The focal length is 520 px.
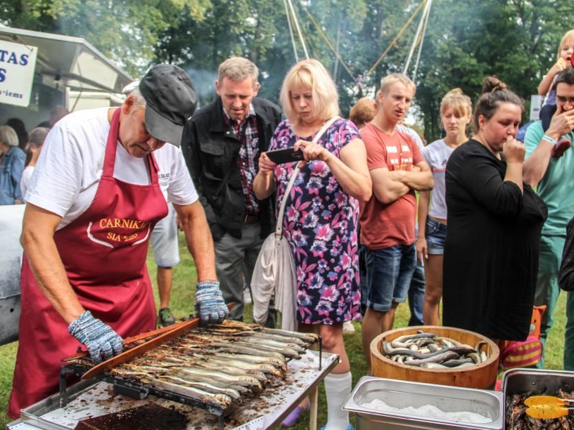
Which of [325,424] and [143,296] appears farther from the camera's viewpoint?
[325,424]

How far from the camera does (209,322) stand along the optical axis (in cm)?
220

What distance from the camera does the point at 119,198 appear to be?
2.05m

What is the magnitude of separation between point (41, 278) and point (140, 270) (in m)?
0.56

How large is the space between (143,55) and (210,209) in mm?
16788

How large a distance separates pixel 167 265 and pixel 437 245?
96.8 inches

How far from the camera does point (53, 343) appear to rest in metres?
2.08

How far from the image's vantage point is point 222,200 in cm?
370

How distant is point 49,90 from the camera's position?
10.6 metres

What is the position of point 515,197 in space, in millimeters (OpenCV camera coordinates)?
(1177, -92, 2660)

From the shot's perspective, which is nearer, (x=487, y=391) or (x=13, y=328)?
(x=487, y=391)

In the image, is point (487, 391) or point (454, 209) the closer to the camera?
point (487, 391)

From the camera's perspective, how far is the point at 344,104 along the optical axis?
28379 millimetres

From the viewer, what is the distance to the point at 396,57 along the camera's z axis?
30024mm

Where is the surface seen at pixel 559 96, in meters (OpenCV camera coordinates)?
(1.77, -0.77, 3.36)

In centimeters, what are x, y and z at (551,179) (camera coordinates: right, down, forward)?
(181, -24, 353)

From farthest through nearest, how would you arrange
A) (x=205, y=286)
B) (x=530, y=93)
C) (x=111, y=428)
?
(x=530, y=93) → (x=205, y=286) → (x=111, y=428)

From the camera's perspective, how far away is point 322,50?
83.4ft

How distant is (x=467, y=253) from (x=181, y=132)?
1743mm

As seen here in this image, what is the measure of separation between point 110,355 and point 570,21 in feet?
106

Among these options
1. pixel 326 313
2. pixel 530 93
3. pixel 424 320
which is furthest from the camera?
pixel 530 93

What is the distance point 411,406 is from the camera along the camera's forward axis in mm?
2005

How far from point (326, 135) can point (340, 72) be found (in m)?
26.3
